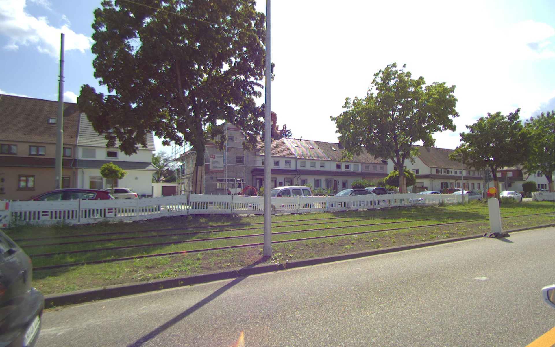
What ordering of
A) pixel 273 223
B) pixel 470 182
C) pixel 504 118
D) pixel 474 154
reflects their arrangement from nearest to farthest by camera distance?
1. pixel 273 223
2. pixel 504 118
3. pixel 474 154
4. pixel 470 182

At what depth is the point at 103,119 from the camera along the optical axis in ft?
44.2

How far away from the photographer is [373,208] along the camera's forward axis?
1938cm

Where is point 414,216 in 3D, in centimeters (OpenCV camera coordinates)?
(717, 206, 1512)

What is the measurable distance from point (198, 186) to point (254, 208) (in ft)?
10.5

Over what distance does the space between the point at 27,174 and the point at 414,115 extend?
108 ft

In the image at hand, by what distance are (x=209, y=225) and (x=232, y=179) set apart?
19.2 meters

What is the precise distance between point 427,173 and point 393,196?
3878cm

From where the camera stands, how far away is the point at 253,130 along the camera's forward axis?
621 inches

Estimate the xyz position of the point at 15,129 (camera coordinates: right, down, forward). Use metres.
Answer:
(-23.75, -4.02, 25.58)

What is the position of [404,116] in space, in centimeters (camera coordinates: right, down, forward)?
(1119, -514, 2556)

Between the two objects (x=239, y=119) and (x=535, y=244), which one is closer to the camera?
(x=535, y=244)

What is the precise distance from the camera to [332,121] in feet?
75.6

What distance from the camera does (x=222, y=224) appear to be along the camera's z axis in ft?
39.5

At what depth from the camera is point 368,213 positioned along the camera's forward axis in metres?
16.8

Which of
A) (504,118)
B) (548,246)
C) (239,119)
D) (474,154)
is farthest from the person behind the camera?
(474,154)

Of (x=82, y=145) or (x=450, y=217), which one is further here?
(x=82, y=145)

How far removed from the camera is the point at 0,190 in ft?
78.1

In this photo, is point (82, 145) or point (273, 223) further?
point (82, 145)

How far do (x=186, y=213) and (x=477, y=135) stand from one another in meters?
30.1

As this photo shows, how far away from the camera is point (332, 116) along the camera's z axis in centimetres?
2354

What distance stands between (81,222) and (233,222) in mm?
6063

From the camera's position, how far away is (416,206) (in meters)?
21.4
